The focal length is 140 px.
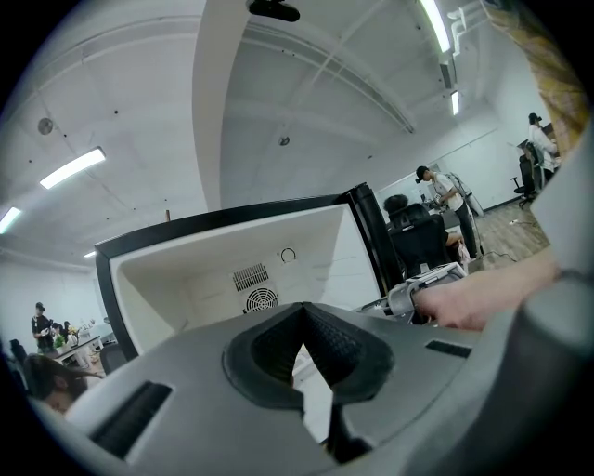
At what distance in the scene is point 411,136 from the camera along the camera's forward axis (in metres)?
3.18

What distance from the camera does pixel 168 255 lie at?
12.8 cm

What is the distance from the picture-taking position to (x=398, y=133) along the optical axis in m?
3.14

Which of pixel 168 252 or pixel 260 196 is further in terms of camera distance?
pixel 260 196

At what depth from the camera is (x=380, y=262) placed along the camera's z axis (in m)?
0.26

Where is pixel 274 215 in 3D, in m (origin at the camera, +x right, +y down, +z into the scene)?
(-0.032, -0.028, 0.187)

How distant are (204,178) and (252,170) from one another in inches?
80.27

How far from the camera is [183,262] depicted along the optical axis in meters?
0.17

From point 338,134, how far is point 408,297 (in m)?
3.72

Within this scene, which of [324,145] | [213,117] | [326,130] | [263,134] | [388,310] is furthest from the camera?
[324,145]

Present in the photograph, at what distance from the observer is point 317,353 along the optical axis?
85 mm

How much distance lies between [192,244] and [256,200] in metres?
4.42

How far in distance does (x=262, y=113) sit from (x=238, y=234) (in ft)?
8.68

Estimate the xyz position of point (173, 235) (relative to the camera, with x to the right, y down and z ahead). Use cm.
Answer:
(-13.5, -0.1, 12.2)

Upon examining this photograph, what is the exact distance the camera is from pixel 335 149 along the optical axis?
3280mm

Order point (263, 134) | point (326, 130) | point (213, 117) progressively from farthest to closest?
point (326, 130)
point (263, 134)
point (213, 117)

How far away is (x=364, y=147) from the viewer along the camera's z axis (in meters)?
3.48

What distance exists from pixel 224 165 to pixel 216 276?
302.9cm

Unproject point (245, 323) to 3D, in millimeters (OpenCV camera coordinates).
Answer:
(-30, 51, 71)

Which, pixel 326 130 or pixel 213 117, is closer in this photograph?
pixel 213 117

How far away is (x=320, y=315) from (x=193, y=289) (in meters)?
0.32

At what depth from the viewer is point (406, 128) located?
2.96 meters

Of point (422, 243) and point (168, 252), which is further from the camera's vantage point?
point (422, 243)
